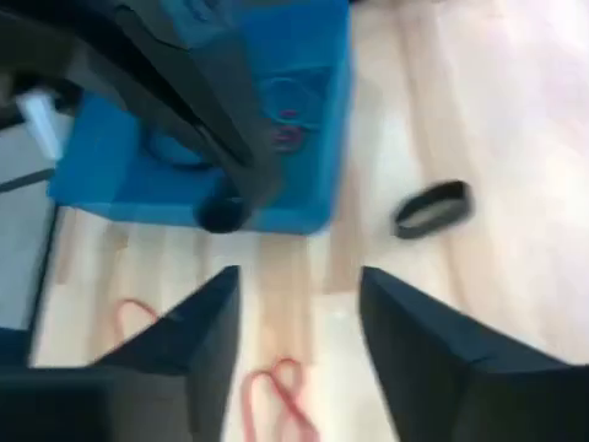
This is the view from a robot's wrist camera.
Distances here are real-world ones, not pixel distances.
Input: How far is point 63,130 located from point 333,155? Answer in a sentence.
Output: Point 63,130 and point 333,155 sit about 34.5cm from each other.
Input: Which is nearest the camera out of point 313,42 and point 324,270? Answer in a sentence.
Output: Checking point 313,42 against point 324,270, the one with less depth is point 324,270.
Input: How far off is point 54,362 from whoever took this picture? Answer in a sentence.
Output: The estimated depth of point 54,362 from the camera is 34.9cm.
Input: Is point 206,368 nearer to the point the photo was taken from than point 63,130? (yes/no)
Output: yes
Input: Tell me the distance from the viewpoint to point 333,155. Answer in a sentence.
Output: The camera is separated from point 333,155 by 29.2cm.
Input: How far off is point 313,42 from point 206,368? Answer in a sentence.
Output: Point 206,368 and point 313,42 are 34.3cm apart.
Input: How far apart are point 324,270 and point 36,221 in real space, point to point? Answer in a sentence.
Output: A string stretched from point 324,270 to point 36,221 would measure 183.2cm.
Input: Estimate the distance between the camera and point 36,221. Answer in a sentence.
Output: The camera sees point 36,221 at a depth of 170.4cm.
